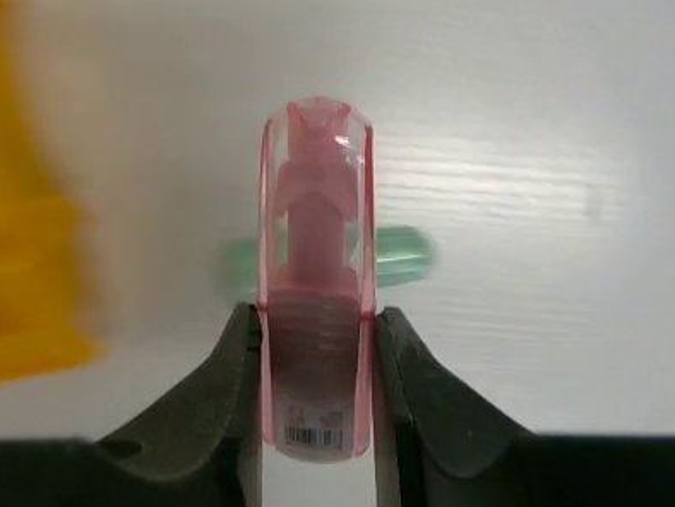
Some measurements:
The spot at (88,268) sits 27.5 centimetres from the camera.
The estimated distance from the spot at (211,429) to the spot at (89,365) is 22.3 centimetres.
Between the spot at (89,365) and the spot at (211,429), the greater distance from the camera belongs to the spot at (89,365).
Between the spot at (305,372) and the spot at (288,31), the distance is 17.5 centimetres.
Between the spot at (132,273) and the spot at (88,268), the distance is 1.8 centimetres.
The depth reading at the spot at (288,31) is 26.2 centimetres.
